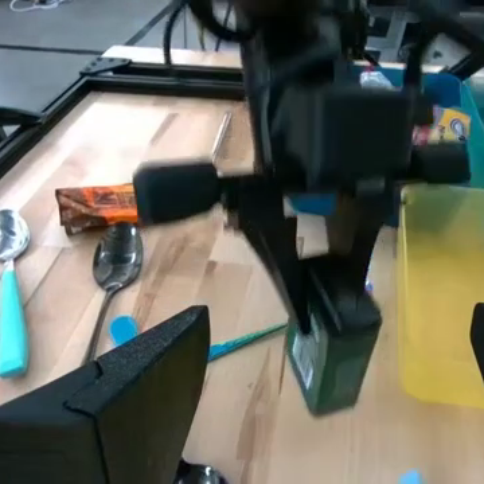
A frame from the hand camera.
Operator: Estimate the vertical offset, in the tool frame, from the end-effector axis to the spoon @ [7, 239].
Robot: Down: 78 mm.
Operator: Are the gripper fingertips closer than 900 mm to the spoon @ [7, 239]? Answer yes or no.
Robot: Yes.
